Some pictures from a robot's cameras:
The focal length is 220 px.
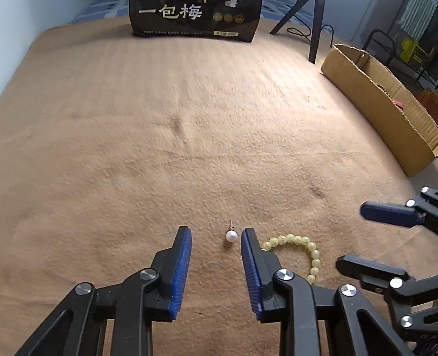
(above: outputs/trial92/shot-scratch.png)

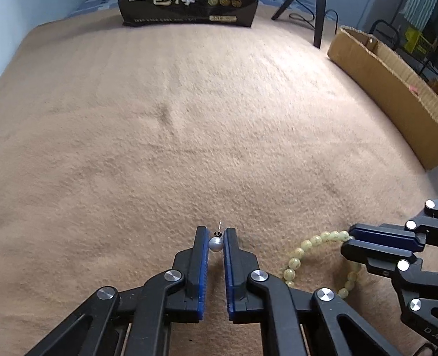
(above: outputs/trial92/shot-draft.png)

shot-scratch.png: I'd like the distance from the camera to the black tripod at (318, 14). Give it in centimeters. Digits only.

30

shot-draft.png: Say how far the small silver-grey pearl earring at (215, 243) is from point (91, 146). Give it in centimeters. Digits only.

12

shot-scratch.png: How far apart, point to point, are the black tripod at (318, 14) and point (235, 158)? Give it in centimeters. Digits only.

38

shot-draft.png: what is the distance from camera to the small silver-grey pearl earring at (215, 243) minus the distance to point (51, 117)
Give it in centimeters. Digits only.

-4

